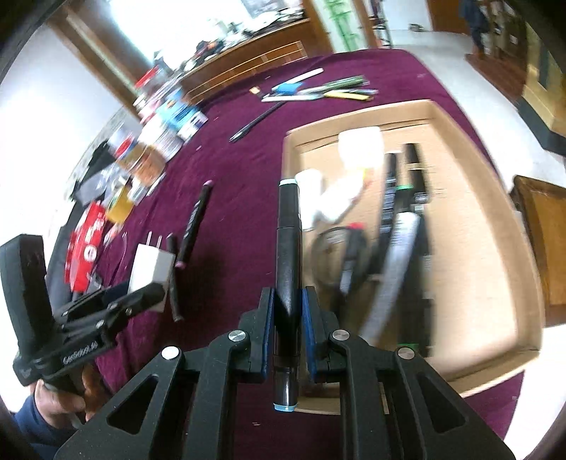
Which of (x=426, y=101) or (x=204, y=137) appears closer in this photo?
(x=426, y=101)

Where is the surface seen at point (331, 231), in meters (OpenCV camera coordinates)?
(0.043, -0.007, 0.195)

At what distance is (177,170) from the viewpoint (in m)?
0.439

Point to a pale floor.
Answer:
[424,38]

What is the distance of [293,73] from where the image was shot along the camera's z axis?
0.455 m

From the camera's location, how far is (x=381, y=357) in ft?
0.219

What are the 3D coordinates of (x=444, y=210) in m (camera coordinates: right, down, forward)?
(0.155, -0.028, 0.168)

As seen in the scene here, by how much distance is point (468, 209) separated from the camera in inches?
6.11

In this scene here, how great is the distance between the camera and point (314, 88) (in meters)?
0.360

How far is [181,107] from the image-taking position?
1.501ft

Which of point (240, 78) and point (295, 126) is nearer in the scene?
point (295, 126)

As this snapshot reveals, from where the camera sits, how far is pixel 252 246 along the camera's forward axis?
0.832 feet

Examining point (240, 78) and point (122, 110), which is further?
point (122, 110)

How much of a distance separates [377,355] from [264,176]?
27.7 cm

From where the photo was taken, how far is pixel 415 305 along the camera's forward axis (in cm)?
13.8

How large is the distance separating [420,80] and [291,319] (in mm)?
463

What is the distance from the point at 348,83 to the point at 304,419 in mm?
499

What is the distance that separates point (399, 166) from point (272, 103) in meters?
0.333
